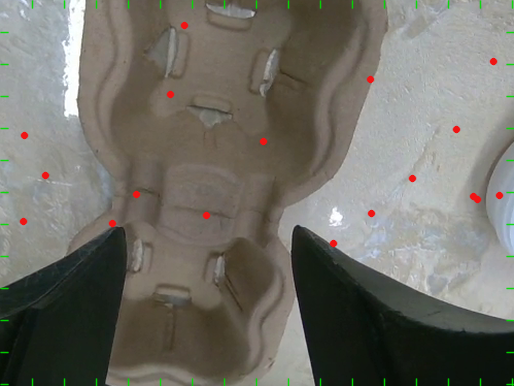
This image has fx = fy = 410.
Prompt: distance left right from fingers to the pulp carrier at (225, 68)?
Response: right: 0.3 inches

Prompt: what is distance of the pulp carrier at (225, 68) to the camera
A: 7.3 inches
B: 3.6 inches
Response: A

